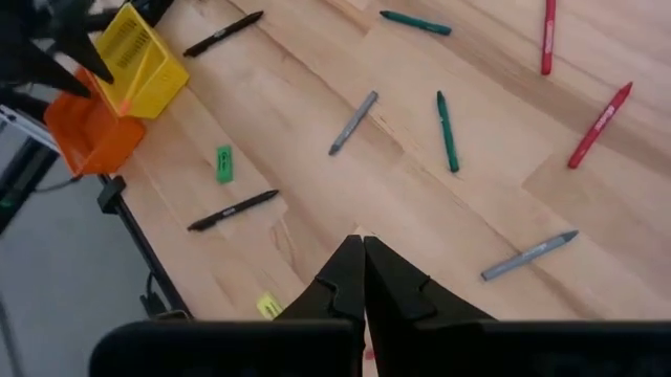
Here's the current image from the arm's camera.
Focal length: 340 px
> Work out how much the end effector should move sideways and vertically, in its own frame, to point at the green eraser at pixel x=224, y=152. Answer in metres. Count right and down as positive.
(-0.157, 0.056)
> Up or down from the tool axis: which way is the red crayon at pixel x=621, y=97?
up
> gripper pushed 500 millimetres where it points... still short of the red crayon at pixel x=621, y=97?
No.
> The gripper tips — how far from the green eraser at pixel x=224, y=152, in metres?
0.388
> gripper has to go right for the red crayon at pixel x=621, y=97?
Yes.
